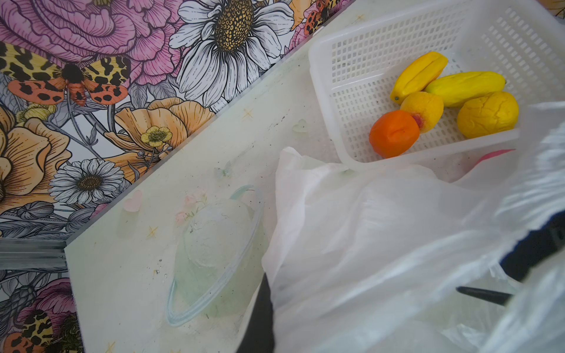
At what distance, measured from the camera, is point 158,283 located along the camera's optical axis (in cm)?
39.4

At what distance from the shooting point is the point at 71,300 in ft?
1.521

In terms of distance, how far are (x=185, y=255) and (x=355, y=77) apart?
1.671 ft

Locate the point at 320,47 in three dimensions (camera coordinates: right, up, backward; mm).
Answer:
(85, 218, -378)

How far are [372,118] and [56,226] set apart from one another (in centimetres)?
75.0

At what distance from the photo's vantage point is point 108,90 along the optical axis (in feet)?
1.159

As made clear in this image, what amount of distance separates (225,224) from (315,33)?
0.532 m

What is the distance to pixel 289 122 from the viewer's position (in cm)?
45.7

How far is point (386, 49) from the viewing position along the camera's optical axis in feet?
1.350

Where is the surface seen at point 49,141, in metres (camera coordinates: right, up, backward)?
(-0.398, 0.045, -0.349)

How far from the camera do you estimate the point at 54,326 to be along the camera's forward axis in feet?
1.339

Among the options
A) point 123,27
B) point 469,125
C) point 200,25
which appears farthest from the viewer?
point 200,25

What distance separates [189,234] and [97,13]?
369mm

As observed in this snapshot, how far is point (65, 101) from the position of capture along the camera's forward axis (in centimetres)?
32.7

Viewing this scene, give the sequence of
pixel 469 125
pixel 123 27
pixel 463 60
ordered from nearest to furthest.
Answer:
pixel 123 27, pixel 469 125, pixel 463 60

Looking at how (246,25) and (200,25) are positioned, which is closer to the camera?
(200,25)

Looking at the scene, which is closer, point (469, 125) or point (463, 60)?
point (469, 125)

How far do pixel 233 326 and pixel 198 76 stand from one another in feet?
1.525

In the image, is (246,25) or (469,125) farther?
(246,25)

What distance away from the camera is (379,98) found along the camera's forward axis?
425 millimetres

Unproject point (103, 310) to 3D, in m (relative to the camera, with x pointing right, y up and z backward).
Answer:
(-0.345, -0.265, -0.398)

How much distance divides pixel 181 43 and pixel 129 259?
0.428 metres

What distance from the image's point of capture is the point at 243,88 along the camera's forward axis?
538mm
